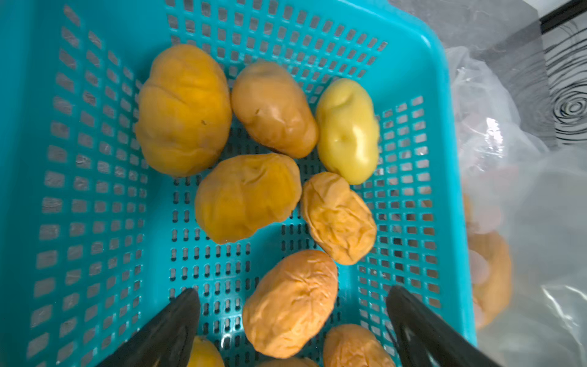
Vertical direction of the paler yellow potato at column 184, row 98 from the teal basket at column 105, row 245 in the frame: up
Answer: to be horizontally centred in the photo, the paler yellow potato moves right.
Side of the teal basket at column 105, row 245 the gripper is on (as seen in the image): right
